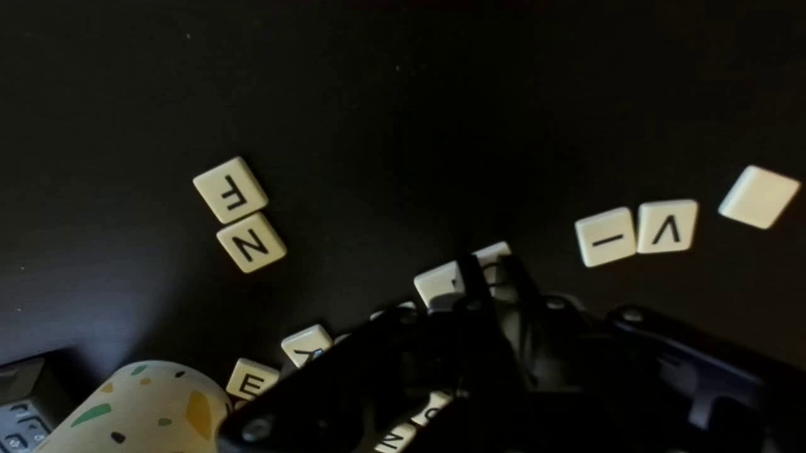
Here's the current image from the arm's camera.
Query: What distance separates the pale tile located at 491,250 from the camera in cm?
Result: The z-distance from the camera to the pale tile located at 491,250 is 17.3 cm.
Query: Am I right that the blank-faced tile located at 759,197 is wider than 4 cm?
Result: no
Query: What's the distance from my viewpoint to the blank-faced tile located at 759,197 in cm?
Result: The distance from the camera to the blank-faced tile located at 759,197 is 16.2 cm.
